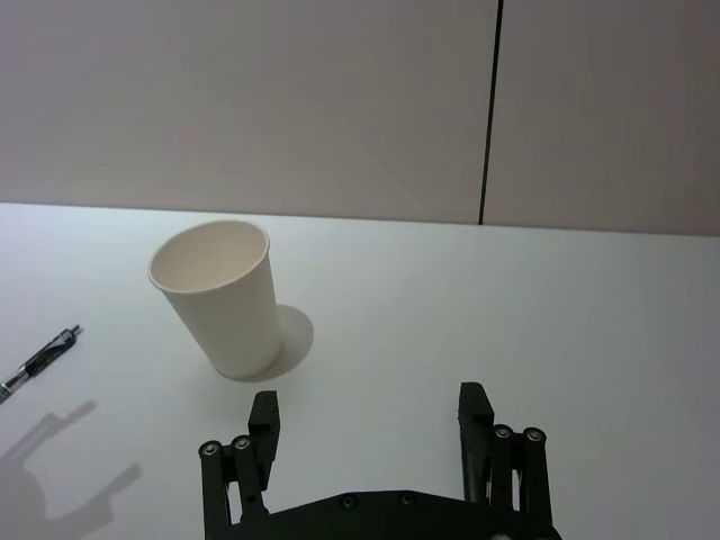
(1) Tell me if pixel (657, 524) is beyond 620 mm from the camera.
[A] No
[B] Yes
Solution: [A]
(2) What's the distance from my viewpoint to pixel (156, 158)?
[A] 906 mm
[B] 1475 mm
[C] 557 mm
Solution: [C]
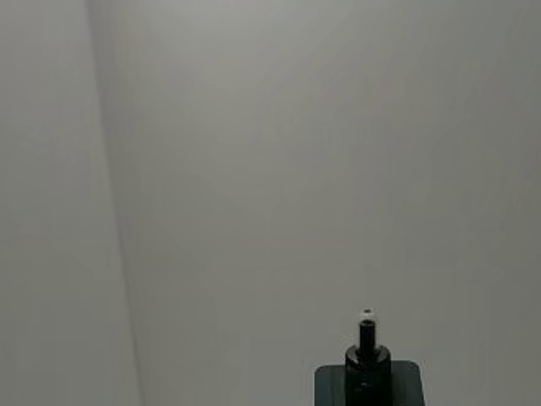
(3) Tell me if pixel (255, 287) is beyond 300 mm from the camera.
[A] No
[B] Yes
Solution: [B]
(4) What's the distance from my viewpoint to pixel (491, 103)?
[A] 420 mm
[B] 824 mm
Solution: [A]
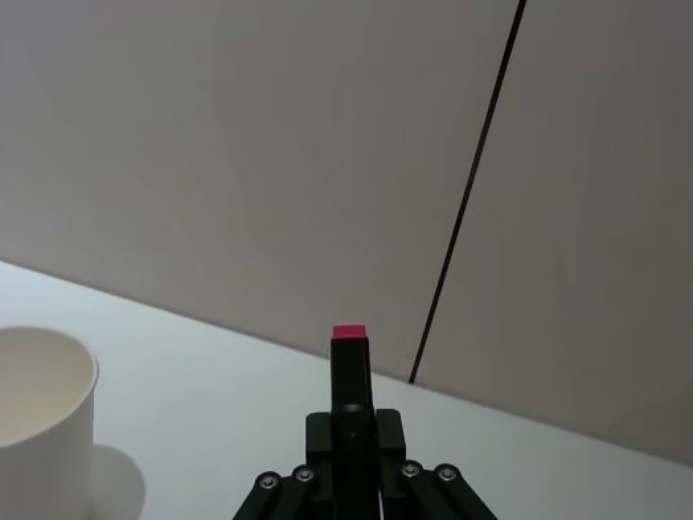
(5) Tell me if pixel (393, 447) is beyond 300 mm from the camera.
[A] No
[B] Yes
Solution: [A]
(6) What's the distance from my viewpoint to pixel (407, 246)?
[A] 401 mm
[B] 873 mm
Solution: [A]
